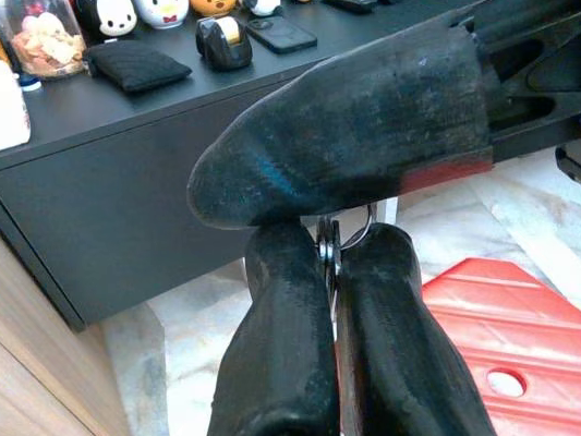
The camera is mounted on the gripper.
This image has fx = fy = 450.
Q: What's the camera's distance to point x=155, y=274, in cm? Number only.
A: 73.3
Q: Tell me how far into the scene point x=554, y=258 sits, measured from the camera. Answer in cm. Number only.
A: 103.2
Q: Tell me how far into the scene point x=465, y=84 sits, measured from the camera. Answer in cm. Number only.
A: 7.3
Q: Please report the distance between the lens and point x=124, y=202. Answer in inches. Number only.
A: 24.7
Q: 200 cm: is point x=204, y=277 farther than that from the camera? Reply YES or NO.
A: NO
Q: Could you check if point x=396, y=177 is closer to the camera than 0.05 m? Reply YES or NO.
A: NO
